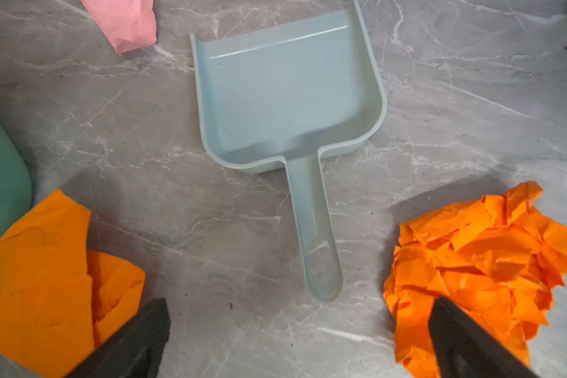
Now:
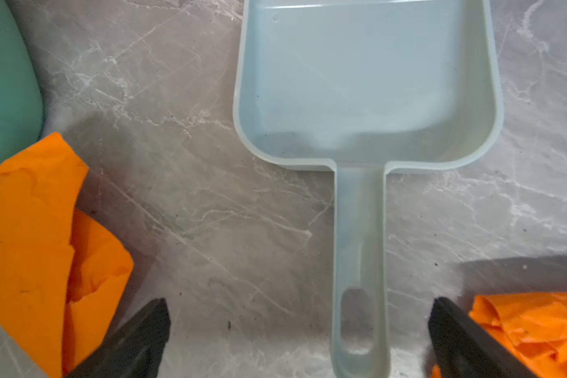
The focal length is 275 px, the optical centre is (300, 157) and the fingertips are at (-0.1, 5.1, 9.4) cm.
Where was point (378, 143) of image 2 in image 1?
[316, 138]
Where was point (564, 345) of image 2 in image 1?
[454, 236]
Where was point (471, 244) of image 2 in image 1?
[392, 192]
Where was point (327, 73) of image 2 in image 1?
[267, 97]
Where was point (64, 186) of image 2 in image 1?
[73, 230]
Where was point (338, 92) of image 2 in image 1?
[278, 108]
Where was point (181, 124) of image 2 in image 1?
[159, 161]
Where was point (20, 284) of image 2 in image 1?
[48, 320]
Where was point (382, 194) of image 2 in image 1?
[320, 171]
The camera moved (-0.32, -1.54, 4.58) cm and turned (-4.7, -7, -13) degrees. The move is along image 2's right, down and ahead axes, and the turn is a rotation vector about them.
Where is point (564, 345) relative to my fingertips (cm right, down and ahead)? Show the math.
In image 1: (454, 236)
Lens distortion: small
With the camera's turn undone = (454, 236) rotated by (4.7, 7, 13) degrees = (475, 255)
Parallax in y = 255 - 345 = -90 px
Pixels from centre = 255 - 157 = 98 px
Depth = (focal length * move down - pixels from centre * move ahead) / parallax = (275 * (-1.54) - 98 * 4.58) / (-90) = (-423.5 - 448.84) / (-90) = -872.34 / (-90) = 9.7 cm
Right of the camera ≈ 9.4 cm
Down from the camera ≈ 6.2 cm
Offset = (right, down, depth) - fingertips = (9.4, 6.2, 9.7) - (-0.1, 5.1, 9.4) = (9.5, 1.1, 0.3) cm
If I closed now, would that point be between the fingertips? no
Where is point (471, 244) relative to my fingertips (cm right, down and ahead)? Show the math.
In image 1: (392, 192)
Lens distortion: small
With the camera's turn undone = (392, 192) rotated by (4.7, 7, 13) degrees = (421, 195)
Parallax in x = 421 - 471 = -50 px
Pixels from centre = 421 - 300 = 121 px
Depth = (focal length * move right - pixels from centre * move ahead) / parallax = (275 * (-0.32) - 121 * 4.58) / (-50) = (-88 - 554.18) / (-50) = -642.18 / (-50) = 12.8 cm
Right of the camera ≈ 8.0 cm
Down from the camera ≈ 3.8 cm
Offset = (right, down, depth) - fingertips = (8.0, 3.8, 12.8) - (-0.1, 5.1, 9.4) = (8.1, -1.3, 3.4) cm
If I closed now, would that point be between the fingertips? no
